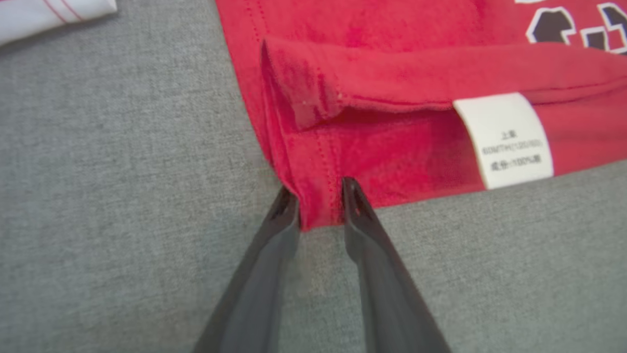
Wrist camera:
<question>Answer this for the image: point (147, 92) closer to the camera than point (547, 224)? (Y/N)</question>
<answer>Y</answer>
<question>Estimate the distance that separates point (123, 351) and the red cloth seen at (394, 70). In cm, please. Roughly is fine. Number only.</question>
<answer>14</answer>
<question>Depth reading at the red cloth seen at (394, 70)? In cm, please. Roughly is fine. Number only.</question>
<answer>9</answer>
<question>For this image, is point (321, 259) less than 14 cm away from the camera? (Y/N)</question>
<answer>Y</answer>
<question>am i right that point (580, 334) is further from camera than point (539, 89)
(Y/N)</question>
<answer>Y</answer>
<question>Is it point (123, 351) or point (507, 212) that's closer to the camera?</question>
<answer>point (123, 351)</answer>
